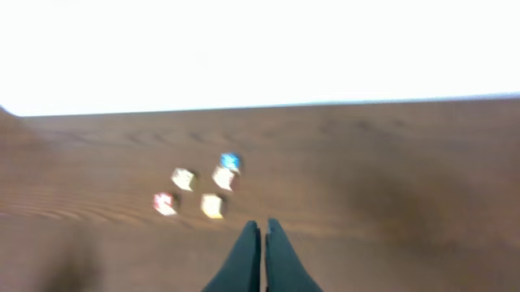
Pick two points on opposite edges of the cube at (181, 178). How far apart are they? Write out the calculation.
True span ≈ 4.5 cm
Edge pixels: (180, 188), (184, 168)
Span in the image = sqrt((184 - 180)^2 + (188 - 168)^2) = 20 px
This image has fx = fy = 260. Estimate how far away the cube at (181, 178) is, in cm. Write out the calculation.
Distance = focal length * true span / span in the image = 260 * 4.5 / 20 = 58.5 cm
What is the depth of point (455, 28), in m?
0.490
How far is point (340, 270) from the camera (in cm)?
43.9
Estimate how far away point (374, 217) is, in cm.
48.4
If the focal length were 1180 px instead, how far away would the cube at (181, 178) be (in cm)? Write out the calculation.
Distance = focal length * true span / span in the image = 1180 * 4.5 / 20 = 265.5 cm
